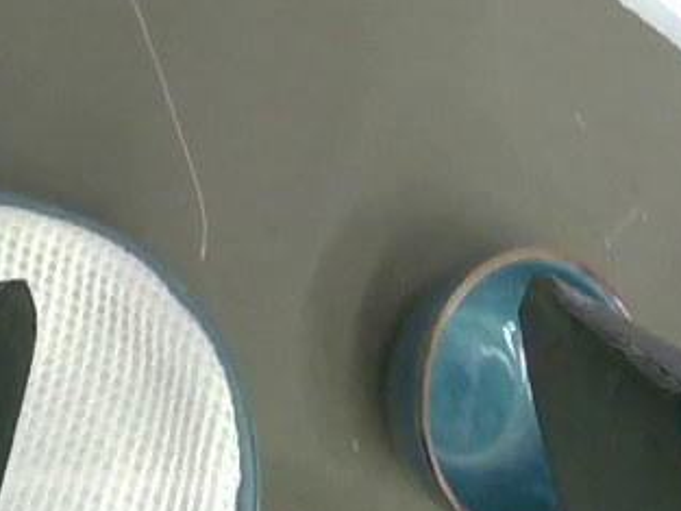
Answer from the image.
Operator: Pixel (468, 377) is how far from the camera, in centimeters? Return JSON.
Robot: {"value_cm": 46.6}
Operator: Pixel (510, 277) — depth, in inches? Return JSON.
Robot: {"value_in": 17.0}
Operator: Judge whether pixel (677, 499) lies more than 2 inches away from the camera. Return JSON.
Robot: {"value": true}
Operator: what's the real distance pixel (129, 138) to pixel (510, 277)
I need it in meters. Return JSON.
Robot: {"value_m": 0.198}
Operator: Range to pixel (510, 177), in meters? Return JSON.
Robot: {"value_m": 0.501}
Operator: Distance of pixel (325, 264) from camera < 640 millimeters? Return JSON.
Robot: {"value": true}
